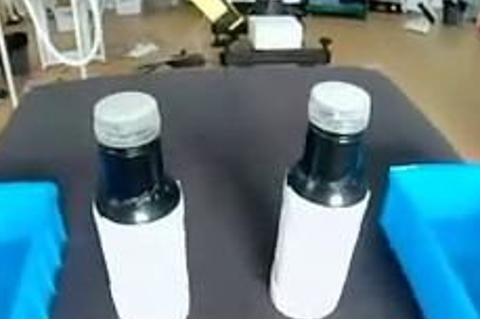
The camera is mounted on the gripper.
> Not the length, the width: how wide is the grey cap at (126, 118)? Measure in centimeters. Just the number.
4.0
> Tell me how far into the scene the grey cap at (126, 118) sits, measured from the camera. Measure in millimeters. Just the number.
251
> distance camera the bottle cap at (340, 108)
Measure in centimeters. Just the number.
26.0
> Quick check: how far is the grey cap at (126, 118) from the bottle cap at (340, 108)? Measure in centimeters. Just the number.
12.9
